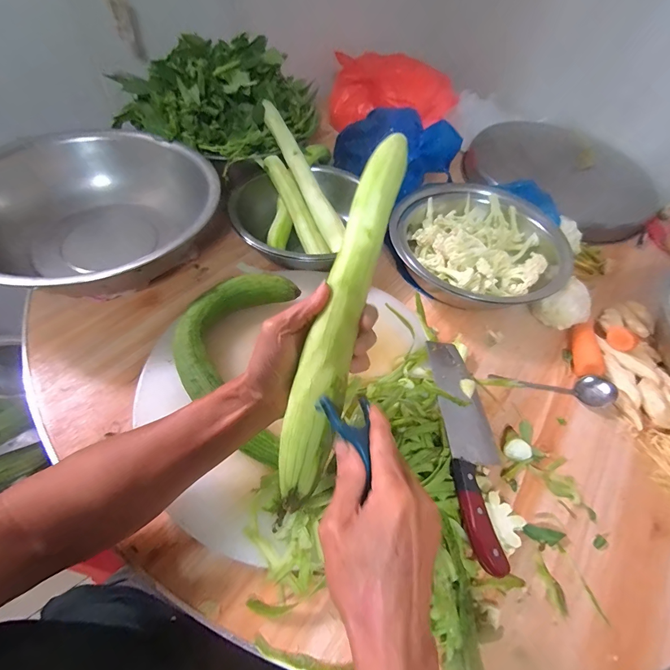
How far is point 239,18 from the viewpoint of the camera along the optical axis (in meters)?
1.011

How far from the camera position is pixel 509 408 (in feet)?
1.715

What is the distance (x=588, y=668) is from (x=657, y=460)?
277 millimetres

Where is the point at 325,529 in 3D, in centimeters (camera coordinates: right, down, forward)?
(-0.6, 13.2, 24.4)

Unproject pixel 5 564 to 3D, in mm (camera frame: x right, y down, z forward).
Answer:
(-248, 173, 271)

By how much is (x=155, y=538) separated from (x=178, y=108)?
659 mm

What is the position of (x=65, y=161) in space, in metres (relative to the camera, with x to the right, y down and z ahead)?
(-0.450, -0.289, 0.598)

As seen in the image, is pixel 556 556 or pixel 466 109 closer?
pixel 556 556

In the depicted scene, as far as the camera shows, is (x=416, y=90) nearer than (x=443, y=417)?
No

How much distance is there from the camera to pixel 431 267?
609 mm

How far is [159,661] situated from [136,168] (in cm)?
70.1

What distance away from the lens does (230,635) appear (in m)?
0.350

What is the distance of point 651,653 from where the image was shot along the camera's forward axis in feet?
1.216

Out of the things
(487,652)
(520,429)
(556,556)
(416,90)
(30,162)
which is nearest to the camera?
(487,652)

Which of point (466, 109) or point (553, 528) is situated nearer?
point (553, 528)

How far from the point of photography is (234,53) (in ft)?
2.084

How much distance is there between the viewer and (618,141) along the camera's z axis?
942 mm

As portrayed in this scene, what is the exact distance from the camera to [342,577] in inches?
9.07

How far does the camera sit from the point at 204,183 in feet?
1.877

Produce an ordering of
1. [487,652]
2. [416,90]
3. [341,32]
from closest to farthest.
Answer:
[487,652], [416,90], [341,32]

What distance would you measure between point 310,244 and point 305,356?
373mm

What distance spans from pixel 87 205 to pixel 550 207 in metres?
0.844

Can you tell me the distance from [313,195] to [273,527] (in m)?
0.530
